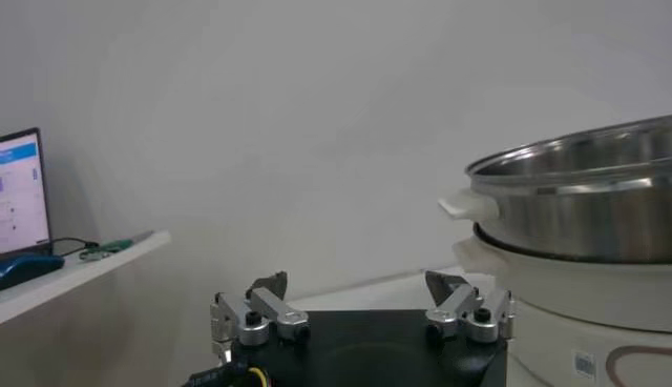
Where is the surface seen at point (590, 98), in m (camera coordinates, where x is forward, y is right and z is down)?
(0.624, 0.459, -0.179)

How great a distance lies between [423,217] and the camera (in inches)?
26.77

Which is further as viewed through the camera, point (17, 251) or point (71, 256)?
point (17, 251)

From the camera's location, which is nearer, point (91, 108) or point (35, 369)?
point (91, 108)

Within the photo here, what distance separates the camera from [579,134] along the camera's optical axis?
0.45 meters

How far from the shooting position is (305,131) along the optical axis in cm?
67.3

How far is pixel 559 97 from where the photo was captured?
0.63 metres

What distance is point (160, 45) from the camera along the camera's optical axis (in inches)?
26.38

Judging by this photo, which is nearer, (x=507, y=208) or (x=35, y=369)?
(x=507, y=208)

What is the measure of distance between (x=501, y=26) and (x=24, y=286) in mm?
815

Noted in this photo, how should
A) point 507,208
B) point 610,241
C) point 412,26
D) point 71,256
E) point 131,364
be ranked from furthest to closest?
point 131,364 → point 412,26 → point 71,256 → point 507,208 → point 610,241

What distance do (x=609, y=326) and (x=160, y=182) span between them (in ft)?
2.44

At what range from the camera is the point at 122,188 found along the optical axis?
71.9 cm

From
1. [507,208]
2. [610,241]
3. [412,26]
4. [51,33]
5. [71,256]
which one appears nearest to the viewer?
[610,241]

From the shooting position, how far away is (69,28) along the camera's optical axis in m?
0.68

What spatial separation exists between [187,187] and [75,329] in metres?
0.43

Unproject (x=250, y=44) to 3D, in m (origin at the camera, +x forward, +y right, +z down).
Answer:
(0.656, -0.170, -0.290)

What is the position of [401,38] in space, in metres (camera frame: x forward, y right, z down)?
(0.632, 0.115, -0.291)

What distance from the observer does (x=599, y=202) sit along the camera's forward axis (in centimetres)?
24.9

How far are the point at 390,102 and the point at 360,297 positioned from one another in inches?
14.55

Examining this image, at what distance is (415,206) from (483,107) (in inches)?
8.79

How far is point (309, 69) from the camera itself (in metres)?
0.65

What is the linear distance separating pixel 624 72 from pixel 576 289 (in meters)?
0.55
